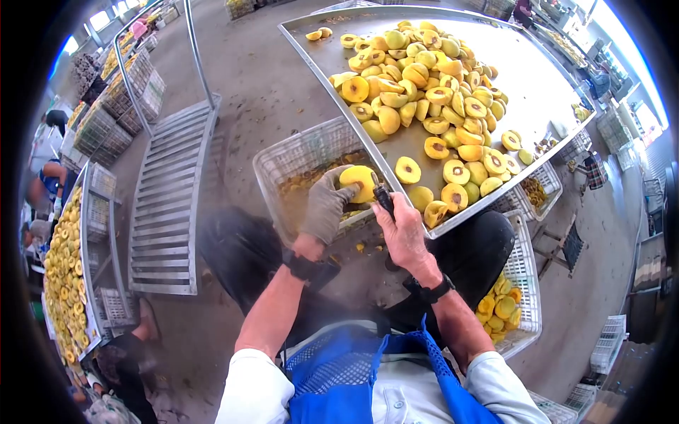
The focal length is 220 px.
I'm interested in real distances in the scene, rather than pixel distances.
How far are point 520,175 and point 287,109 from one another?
1099 mm

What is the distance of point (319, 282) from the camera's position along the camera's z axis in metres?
0.391

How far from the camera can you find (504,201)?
0.794 m

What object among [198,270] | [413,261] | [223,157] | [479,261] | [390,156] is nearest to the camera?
[413,261]

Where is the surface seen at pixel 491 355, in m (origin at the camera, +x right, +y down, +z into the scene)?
(0.243, 0.237, 0.256)

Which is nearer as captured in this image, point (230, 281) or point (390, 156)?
point (230, 281)

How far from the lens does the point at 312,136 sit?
28.40 inches

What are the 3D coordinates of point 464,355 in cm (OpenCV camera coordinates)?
(21.7, 25.9, 30.5)

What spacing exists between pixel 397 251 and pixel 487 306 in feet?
1.973

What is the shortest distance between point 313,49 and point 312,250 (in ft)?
2.623

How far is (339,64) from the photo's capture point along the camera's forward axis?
0.620 metres

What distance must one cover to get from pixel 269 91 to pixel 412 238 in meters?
1.211

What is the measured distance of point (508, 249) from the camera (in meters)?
0.380

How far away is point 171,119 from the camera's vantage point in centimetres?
82.5

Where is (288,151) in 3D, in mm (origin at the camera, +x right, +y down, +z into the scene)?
(-217, -235, 728)

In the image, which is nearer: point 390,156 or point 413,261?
point 413,261

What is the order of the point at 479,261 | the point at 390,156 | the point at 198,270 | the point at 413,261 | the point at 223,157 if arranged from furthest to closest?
the point at 223,157
the point at 198,270
the point at 390,156
the point at 479,261
the point at 413,261

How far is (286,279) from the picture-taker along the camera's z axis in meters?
0.333

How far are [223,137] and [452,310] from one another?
128.5cm

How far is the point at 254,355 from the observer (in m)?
0.248

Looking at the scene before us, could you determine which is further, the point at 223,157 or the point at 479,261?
the point at 223,157

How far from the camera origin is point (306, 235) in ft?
1.154

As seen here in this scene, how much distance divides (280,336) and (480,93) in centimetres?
77.4
